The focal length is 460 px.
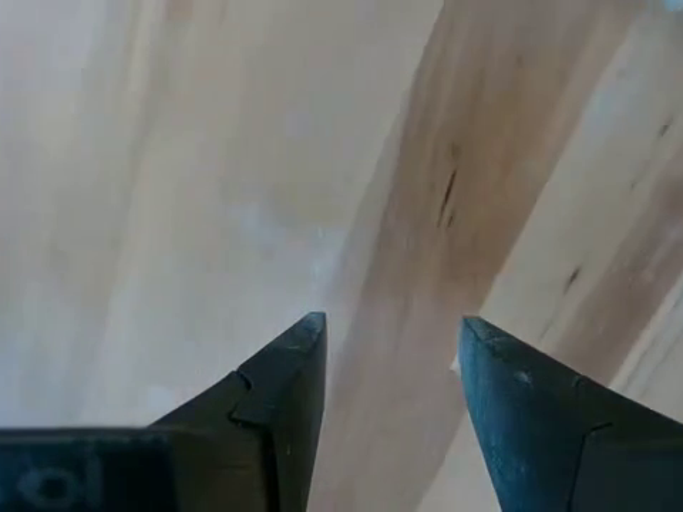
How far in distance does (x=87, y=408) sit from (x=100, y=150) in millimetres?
91

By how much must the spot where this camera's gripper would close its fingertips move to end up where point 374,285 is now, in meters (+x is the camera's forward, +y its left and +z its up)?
(0.028, 0.004, 0.011)

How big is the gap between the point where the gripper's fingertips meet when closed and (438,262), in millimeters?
33

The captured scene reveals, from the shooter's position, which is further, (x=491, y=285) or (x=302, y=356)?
(x=491, y=285)

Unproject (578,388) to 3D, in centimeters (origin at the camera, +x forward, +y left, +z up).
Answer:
(6.9, -3.7, -2.1)

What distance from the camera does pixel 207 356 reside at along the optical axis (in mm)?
152

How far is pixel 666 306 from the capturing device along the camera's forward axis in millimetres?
125

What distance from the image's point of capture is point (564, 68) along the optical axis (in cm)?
11.5

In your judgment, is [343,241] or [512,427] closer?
[512,427]

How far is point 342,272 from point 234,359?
0.155 feet

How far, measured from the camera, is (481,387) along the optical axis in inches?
3.81

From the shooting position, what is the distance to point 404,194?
0.425 feet

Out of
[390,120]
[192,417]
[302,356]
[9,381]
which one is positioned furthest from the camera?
[9,381]

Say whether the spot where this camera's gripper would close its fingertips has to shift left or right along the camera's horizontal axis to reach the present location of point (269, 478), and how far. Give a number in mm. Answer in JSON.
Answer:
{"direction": "left", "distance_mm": 24}

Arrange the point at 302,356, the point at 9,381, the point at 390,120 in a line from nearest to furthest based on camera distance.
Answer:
1. the point at 302,356
2. the point at 390,120
3. the point at 9,381

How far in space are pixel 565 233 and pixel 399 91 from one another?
0.197 feet

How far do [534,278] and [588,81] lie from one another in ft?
0.17

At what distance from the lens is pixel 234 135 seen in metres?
0.13

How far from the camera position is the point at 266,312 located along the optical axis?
5.70 inches

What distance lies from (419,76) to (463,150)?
0.90 inches

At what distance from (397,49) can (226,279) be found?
8.3 centimetres

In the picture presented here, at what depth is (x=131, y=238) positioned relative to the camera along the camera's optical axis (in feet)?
0.48

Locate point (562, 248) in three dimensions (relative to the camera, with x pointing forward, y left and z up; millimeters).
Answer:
(126, -62, 2)

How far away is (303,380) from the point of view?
0.08m

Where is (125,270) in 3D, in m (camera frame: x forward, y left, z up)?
(0.149, 0.069, -0.005)

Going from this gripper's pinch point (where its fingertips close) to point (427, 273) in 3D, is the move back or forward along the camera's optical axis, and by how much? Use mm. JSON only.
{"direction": "forward", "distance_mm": 25}

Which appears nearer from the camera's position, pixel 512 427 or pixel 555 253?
pixel 512 427
